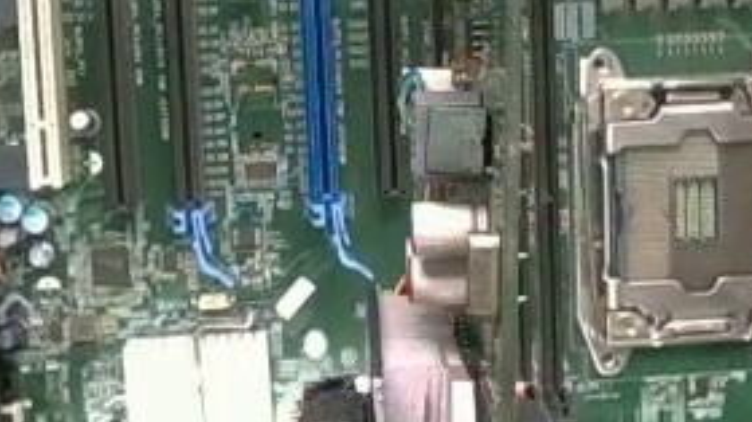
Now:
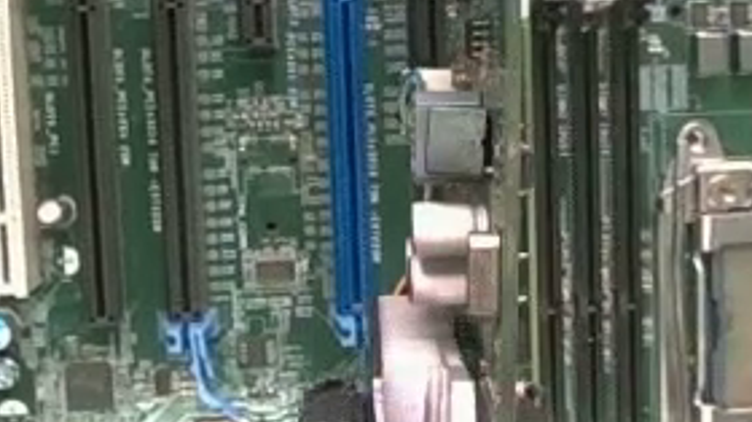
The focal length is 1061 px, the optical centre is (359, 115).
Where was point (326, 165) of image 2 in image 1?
[301, 84]
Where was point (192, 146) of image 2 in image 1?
[193, 69]
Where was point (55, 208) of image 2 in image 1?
[83, 118]
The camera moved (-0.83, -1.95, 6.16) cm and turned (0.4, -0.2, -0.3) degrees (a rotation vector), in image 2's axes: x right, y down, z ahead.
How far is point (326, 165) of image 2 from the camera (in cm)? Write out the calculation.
Match in image 1: (301, 84)
Lens distortion: small
With the camera's turn undone = (301, 84) rotated by (-0.4, 0.2, 0.3) degrees = (305, 91)
Parallax in y = 91 − 165 = -74 px
Pixels from centre = 91 − 115 = -24 px
Depth = (focal length × move down − pixels from centre × move ahead) ÷ parallax = (1061 × (-1.95) − (-24) × 6.16) ÷ (-74) = (-2068.95 − (-147.84)) ÷ (-74) = -1921.11 ÷ (-74) = 26.0 cm
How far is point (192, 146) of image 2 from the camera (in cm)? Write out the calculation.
Match in image 1: (193, 69)
Lens distortion: small
With the camera's turn undone = (193, 69) rotated by (-0.4, 0.2, 0.3) degrees = (197, 76)
Parallax in y = 76 − 146 = -70 px
Pixels from centre = 76 − 115 = -39 px
Depth = (focal length × move down − pixels from centre × move ahead) ÷ parallax = (1061 × (-1.95) − (-39) × 6.16) ÷ (-70) = (-2068.95 − (-240.24)) ÷ (-70) = -1828.71 ÷ (-70) = 26.1 cm
